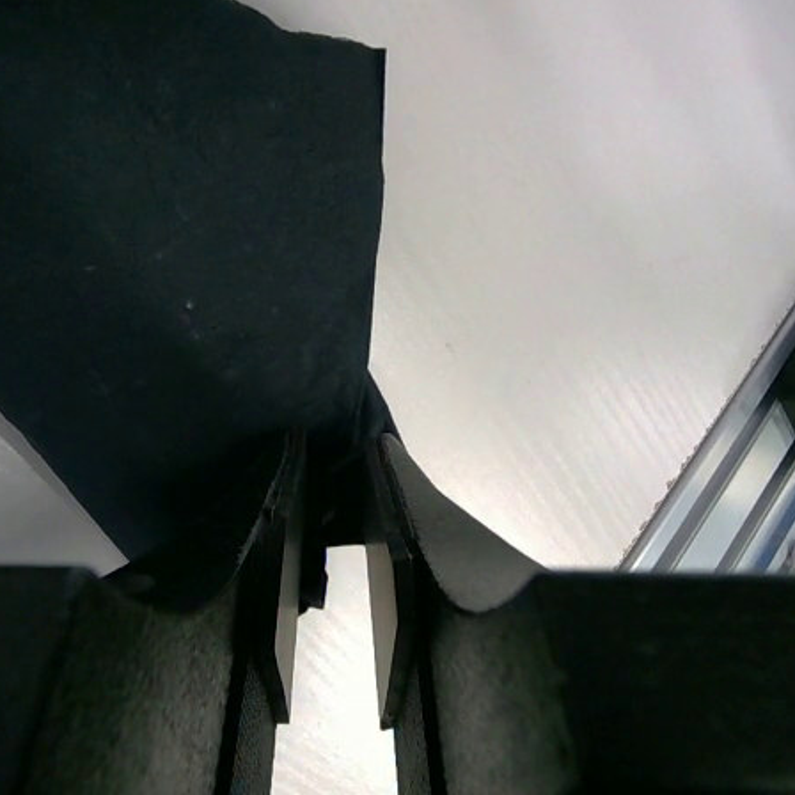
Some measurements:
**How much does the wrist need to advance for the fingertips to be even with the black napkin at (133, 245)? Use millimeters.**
17

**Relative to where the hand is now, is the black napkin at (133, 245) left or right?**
left

